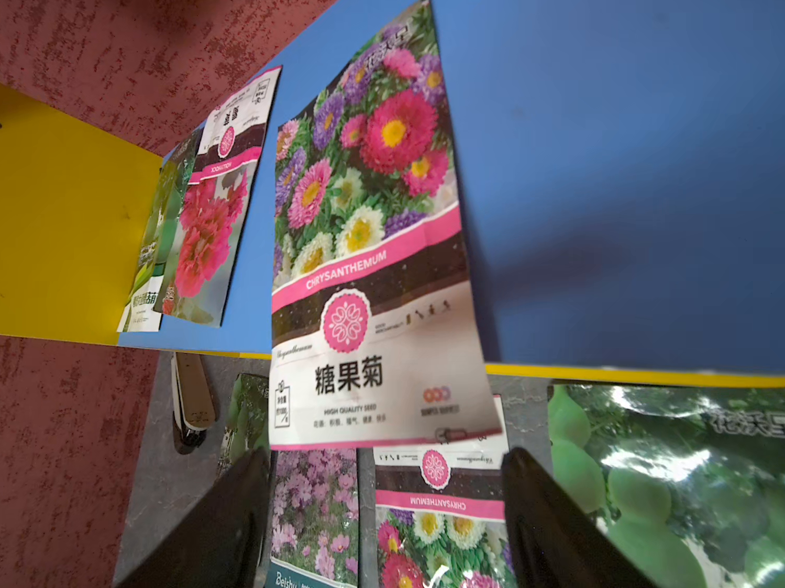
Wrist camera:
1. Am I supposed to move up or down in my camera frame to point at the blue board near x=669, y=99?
up
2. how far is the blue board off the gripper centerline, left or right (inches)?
right: 2.8 in
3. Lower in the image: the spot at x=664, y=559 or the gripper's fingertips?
the spot at x=664, y=559
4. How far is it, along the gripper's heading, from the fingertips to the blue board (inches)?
1.3 in
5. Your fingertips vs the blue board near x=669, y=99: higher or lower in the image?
lower
